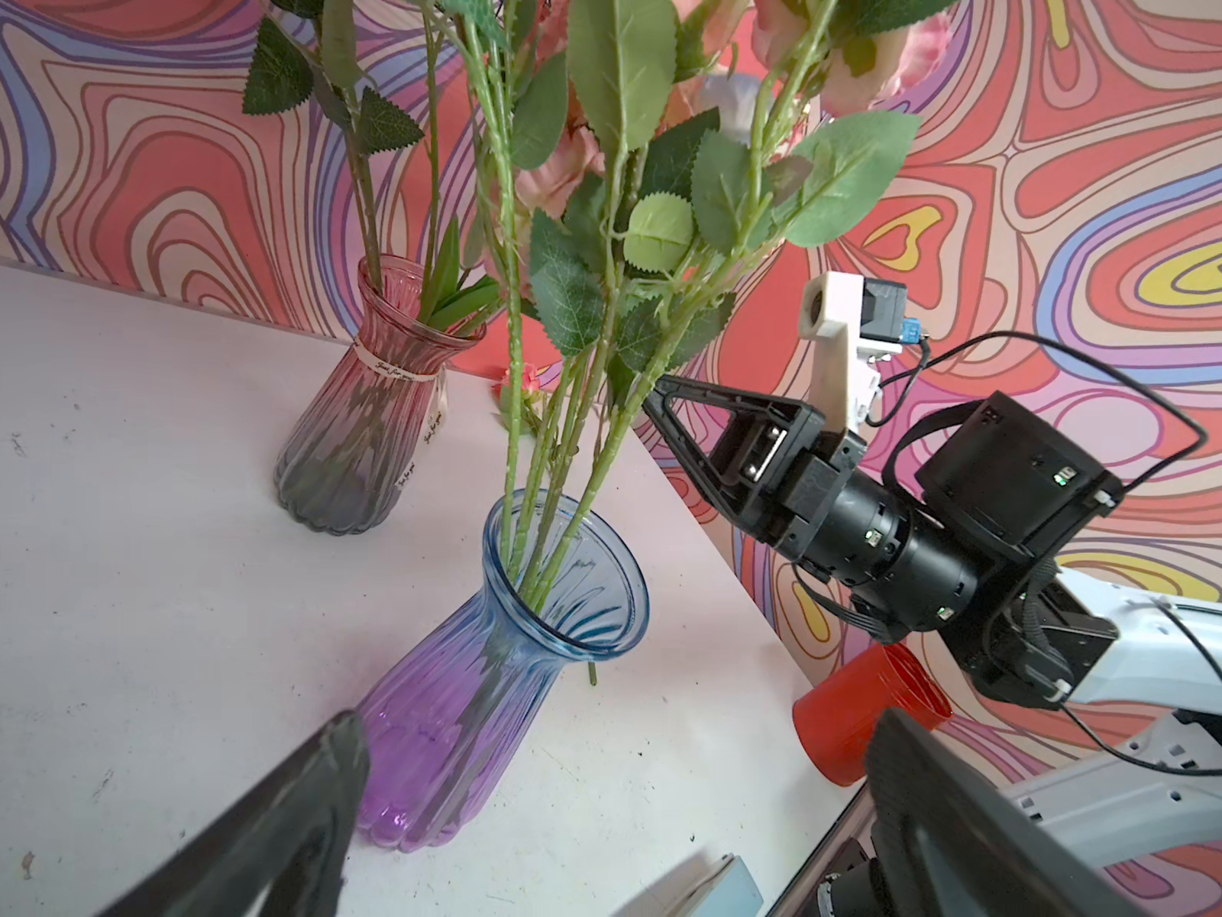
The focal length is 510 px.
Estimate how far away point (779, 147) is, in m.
0.191
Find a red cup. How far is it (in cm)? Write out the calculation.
Location: (884, 679)
Edge pixels: (807, 752), (926, 671)
Size in pixels = √((926 − 807)² + (752 − 671)²) = 144 px
Real size ≈ 18.0 cm
Depth = focal length × real size / size in pixels = 510 × 18.0 / 144 = 63.8 cm
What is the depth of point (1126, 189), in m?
0.623
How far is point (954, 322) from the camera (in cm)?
73.1
